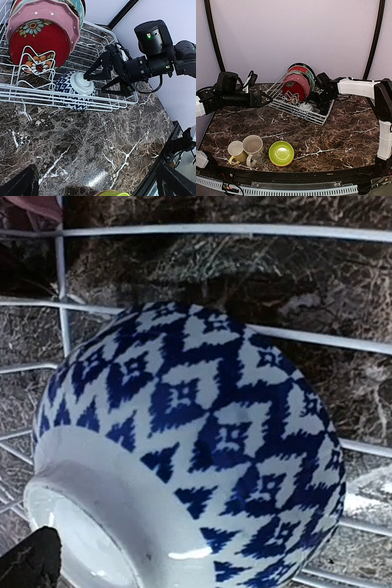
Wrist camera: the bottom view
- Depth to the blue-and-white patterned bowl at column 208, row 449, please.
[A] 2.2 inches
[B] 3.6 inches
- B
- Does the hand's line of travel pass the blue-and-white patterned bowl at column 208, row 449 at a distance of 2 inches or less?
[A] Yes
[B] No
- A
